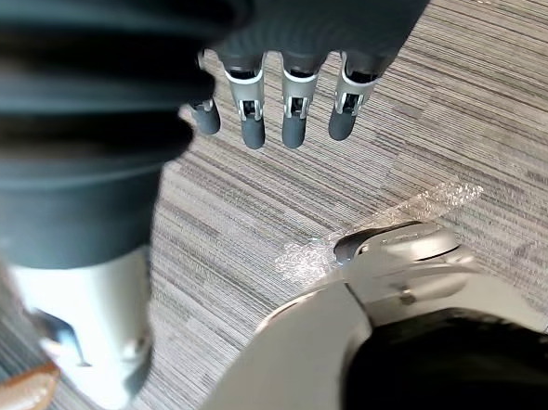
> Of the two, the point at (485,243) and the point at (79,228), which one is farther back?
A: the point at (79,228)
B: the point at (485,243)
B
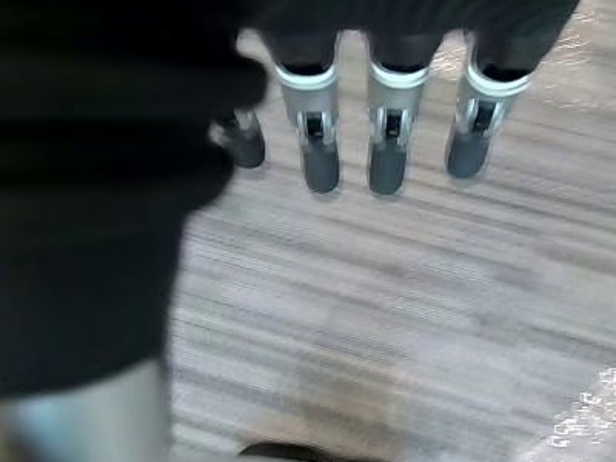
> Of the two, the point at (609,36) and the point at (97,87), which one is farther back?
A: the point at (609,36)
B: the point at (97,87)
A
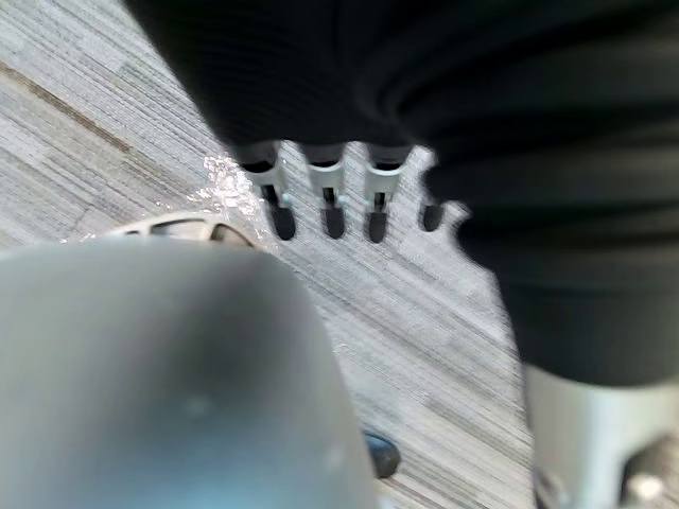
> Of the two, the point at (342,450) and the point at (35,223), which one is farther back?
A: the point at (342,450)
B: the point at (35,223)
B
